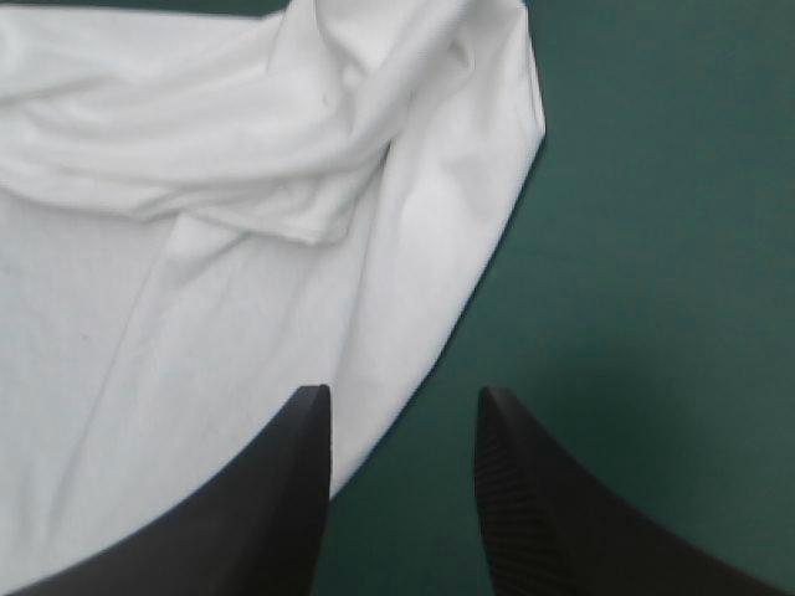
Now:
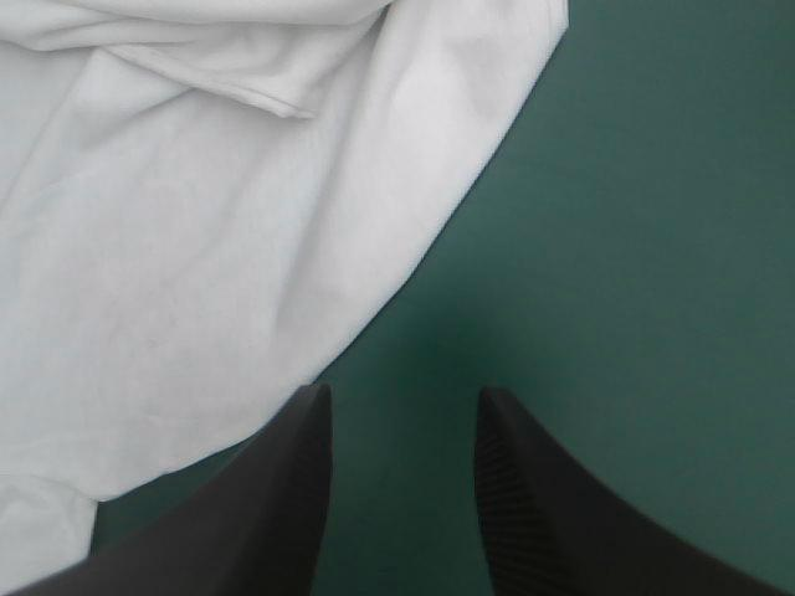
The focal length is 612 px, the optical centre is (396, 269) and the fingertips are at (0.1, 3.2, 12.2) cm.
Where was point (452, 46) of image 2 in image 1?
[446, 166]
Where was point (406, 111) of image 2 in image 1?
[413, 224]
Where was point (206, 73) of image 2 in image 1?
[256, 219]
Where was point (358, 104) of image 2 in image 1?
[373, 225]
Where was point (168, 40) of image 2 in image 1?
[228, 198]
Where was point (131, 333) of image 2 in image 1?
[218, 430]
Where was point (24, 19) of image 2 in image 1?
[128, 200]
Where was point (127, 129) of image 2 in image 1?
[206, 269]
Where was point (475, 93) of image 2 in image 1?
[470, 201]
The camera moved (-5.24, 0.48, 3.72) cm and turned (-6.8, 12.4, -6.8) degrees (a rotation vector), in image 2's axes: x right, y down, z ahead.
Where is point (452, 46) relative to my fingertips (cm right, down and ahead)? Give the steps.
In image 1: (446, 166)
Lens distortion: small
With the camera's turn undone = (446, 166) rotated by (6.8, -12.4, 6.8) degrees = (329, 88)
Disparity in x = 329 − 452 = -123 px
Pixels from centre = 329 − 396 = -67 px
Depth = (focal length × move right − pixels from centre × move ahead) / disparity = (612 × (-5.24) − (-67) × 3.72) / (-123) = (-3206.88 − (-249.24)) / (-123) = -2957.64 / (-123) = 24.0 cm
Right of the camera = (x − centre x) × depth / focal length = (452 − 396) × 24.0 / 612 = 2.2 cm
Down from the camera = (y − centre y) × depth / focal length = (46 − 269) × 24.0 / 612 = -8.7 cm
From the fingertips = (right, down, depth) − fingertips = (2.2, -8.7, 24.0) − (0.1, 3.2, 12.2) = (2.1, -11.9, 11.8) cm
Would closing now pinch that exact spot? no
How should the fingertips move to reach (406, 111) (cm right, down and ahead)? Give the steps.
In image 1: (413, 224)
Lens distortion: small
With the camera's turn undone = (413, 224) rotated by (6.8, -12.4, 6.8) degrees = (288, 143)
Disparity in x = 288 − 406 = -118 px
Pixels from centre = 288 − 396 = -108 px
Depth = (focal length × move right − pixels from centre × move ahead) / disparity = (612 × (-5.24) − (-108) × 3.72) / (-118) = (-3206.88 − (-401.76)) / (-118) = -2805.12 / (-118) = 23.8 cm
Right of the camera = (x − centre x) × depth / focal length = (406 − 396) × 23.8 / 612 = 0.4 cm
Down from the camera = (y − centre y) × depth / focal length = (111 − 269) × 23.8 / 612 = -6.1 cm
From the fingertips = (right, down, depth) − fingertips = (0.4, -6.1, 23.8) − (0.1, 3.2, 12.2) = (0.3, -9.3, 11.6) cm
Would closing now pinch that exact spot? no
